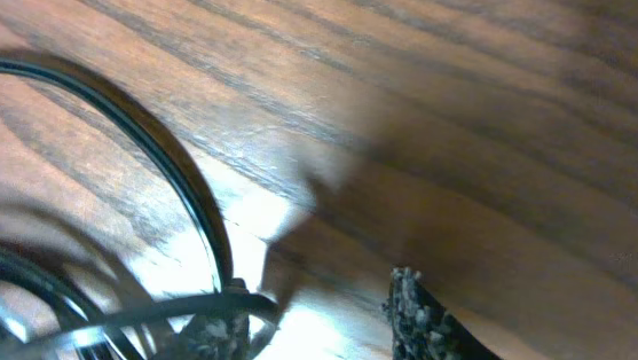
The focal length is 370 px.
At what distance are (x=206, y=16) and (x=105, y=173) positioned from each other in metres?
0.056

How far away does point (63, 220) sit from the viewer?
117 mm

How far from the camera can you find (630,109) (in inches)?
3.26

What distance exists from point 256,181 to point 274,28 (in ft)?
0.133

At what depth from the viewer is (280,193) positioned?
4.00 inches

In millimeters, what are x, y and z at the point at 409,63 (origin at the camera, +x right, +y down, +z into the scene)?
(22, -28, 90)

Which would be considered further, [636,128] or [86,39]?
[86,39]

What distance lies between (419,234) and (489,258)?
18 millimetres

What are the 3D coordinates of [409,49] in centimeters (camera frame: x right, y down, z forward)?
(2.2, -3.1, 9.0)

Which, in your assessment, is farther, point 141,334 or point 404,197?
point 141,334

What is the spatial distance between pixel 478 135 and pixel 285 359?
82 millimetres

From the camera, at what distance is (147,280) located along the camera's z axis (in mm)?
115

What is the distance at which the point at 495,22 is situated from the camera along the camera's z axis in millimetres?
85

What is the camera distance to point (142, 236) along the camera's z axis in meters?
0.112

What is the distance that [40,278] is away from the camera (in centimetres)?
12.0

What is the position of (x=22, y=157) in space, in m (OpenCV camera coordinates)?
(-0.095, -0.007, 0.116)

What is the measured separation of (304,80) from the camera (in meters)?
0.095

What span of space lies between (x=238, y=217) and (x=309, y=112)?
0.036 metres

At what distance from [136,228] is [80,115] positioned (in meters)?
0.038

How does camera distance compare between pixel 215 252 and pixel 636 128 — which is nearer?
pixel 636 128

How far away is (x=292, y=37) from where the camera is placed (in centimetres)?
9.4
